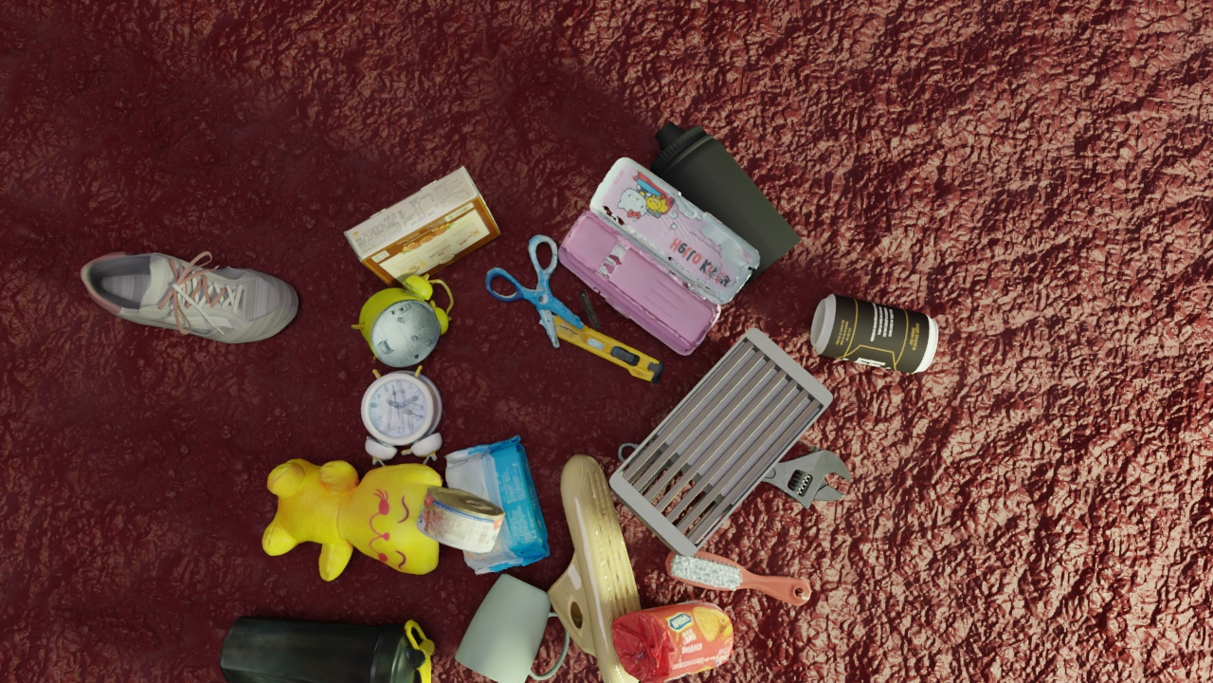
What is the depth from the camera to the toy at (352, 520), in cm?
97.1
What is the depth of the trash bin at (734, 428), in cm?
95.4
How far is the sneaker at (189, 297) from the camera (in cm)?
98.8
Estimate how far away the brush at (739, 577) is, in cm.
99.8
